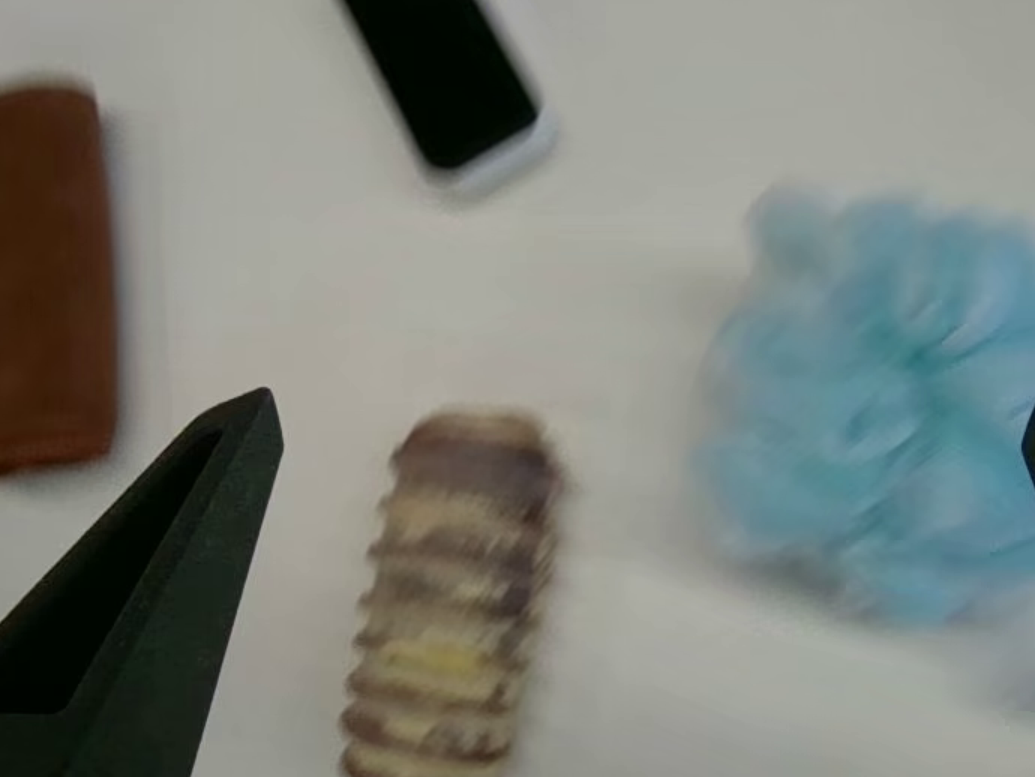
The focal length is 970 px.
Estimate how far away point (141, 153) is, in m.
0.50
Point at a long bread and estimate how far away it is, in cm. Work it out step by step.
Pixel: (455, 611)
Edges: (363, 591), (538, 626)
Size in the image = √((538 - 363)² + (626 - 591)²) = 178 px
Real size ≈ 6.9 cm
Distance = focal length · real size / size in the image = 970 · 6.9 / 178 = 37.6 cm
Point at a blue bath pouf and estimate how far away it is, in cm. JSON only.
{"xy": [917, 405], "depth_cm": 29.3}
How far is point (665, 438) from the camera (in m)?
0.41
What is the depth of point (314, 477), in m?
0.44
